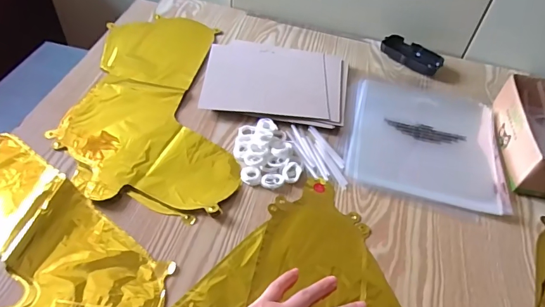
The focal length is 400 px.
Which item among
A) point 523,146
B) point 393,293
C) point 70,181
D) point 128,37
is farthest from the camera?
point 128,37

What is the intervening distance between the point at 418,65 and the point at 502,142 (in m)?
0.20

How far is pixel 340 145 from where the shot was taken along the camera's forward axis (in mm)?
581

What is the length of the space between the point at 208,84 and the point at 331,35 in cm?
29.6

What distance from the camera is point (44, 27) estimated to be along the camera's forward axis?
3.418 ft

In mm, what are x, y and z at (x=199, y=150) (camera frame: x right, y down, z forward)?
(-100, -5, 547)

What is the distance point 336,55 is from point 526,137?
329 mm

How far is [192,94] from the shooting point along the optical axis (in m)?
0.62

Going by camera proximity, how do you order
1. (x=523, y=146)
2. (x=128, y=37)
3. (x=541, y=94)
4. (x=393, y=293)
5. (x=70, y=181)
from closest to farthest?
(x=393, y=293) → (x=70, y=181) → (x=523, y=146) → (x=541, y=94) → (x=128, y=37)

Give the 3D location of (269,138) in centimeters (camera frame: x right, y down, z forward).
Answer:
(-0.4, -2.0, 54.2)

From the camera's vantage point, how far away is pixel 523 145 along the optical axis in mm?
540

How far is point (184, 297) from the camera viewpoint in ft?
1.35

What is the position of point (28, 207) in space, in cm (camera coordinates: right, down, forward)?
(-27.9, 6.1, 45.8)

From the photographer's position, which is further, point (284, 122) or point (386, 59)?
point (386, 59)

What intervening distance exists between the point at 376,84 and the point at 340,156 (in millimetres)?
181

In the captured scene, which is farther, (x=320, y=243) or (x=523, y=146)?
(x=523, y=146)

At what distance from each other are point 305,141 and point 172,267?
253mm

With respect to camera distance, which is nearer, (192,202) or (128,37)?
(192,202)

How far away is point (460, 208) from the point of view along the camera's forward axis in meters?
0.52

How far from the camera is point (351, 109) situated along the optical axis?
2.043 ft

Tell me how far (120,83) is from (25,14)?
1.823ft

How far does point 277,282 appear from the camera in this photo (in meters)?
0.41

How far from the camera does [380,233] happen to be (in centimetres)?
48.6
